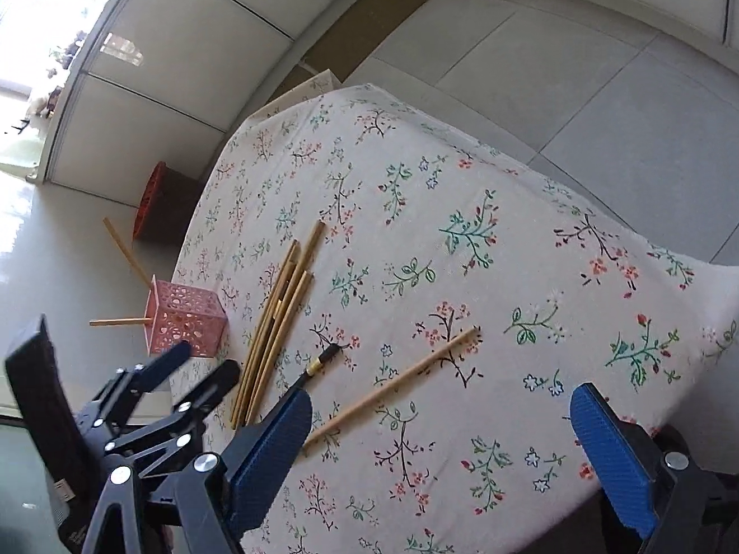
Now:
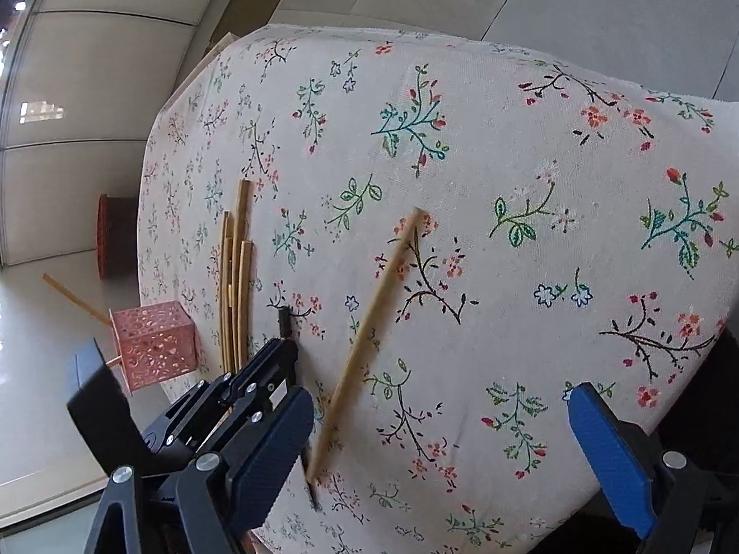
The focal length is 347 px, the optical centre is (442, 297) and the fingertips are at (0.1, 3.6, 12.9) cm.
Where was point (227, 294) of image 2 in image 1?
[274, 307]
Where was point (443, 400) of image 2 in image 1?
[436, 440]
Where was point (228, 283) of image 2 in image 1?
[278, 299]
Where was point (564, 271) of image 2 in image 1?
[548, 369]
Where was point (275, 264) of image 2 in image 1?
[328, 300]
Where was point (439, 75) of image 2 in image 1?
[501, 203]
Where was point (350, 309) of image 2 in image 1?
[384, 355]
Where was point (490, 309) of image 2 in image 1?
[490, 382]
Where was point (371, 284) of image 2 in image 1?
[406, 341]
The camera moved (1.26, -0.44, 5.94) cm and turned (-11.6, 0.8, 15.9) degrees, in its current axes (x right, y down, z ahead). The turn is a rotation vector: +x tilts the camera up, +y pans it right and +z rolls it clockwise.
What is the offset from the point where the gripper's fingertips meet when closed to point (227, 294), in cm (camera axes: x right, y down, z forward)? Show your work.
Match in image 1: (274, 307)
Lens distortion: too large to triangulate
Depth by eye ≈ 25.6 cm
Right of the camera ≈ -18.4 cm
Down from the camera ≈ -0.3 cm
Offset = (right, down, depth) - fingertips = (-18.4, -0.3, 25.6) - (0.1, 3.6, 12.9) = (-18.5, -3.9, 12.7) cm
Between the fingers? no
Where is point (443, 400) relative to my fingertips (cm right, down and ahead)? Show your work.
Match in image 1: (436, 440)
Lens distortion: too large to triangulate
Depth by eye ≈ 17.4 cm
Right of the camera = (x - centre x) · depth / focal length = (443 - 442) · 17.4 / 347 = 0.1 cm
Down from the camera = (y - centre y) · depth / focal length = (400 - 297) · 17.4 / 347 = 5.2 cm
Offset = (right, down, depth) - fingertips = (0.1, 5.2, 17.4) - (0.1, 3.6, 12.9) = (0.0, 1.6, 4.5) cm
Between the fingers? no
